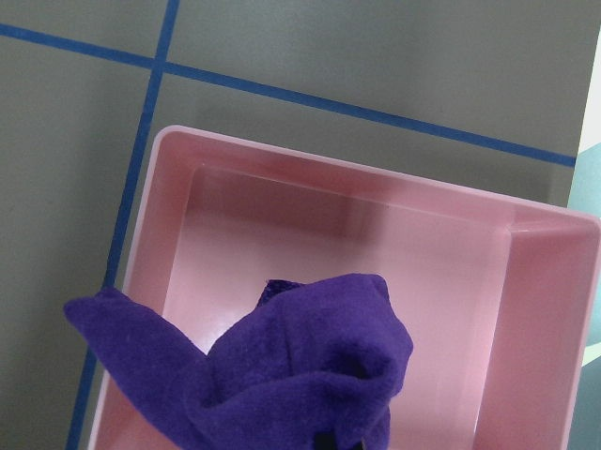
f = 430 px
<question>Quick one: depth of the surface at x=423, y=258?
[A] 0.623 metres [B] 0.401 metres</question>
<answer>[B] 0.401 metres</answer>
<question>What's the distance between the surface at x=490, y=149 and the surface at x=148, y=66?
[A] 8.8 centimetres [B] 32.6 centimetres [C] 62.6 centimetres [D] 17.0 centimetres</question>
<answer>[B] 32.6 centimetres</answer>
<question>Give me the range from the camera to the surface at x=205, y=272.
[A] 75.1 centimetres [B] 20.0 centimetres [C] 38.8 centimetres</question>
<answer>[C] 38.8 centimetres</answer>
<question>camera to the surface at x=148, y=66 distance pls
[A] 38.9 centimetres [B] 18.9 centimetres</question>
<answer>[A] 38.9 centimetres</answer>
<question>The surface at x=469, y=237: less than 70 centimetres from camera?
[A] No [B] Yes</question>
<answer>[B] Yes</answer>
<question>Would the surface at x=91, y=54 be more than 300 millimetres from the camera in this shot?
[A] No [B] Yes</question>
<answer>[B] Yes</answer>
